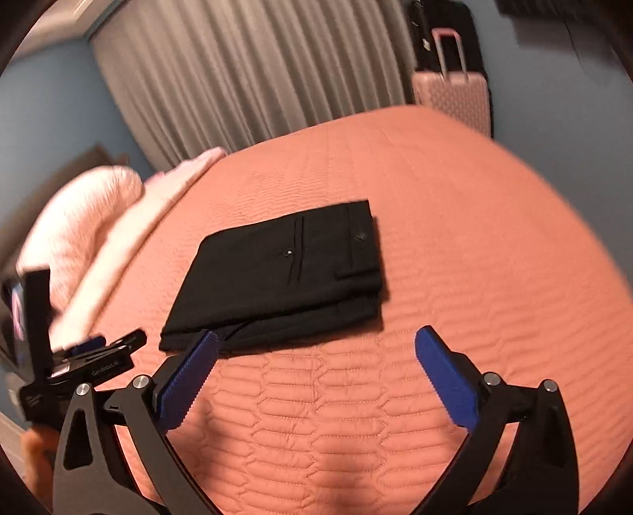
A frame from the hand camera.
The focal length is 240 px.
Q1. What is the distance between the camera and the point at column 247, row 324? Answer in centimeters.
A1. 31.7 centimeters

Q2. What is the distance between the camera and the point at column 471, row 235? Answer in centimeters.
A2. 35.0 centimeters

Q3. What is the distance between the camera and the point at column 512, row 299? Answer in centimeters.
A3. 24.9 centimeters

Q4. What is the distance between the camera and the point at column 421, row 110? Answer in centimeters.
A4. 91.9 centimeters

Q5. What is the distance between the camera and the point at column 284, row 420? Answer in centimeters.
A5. 23.2 centimeters

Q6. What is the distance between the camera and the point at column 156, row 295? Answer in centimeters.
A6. 47.6 centimeters

